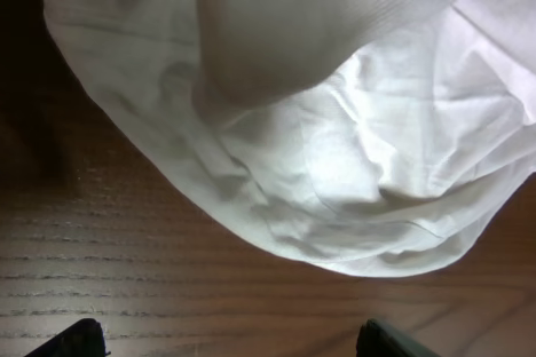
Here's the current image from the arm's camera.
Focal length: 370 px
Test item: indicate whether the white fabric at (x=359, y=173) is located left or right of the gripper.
right

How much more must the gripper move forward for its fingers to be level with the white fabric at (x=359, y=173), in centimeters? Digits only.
9.7

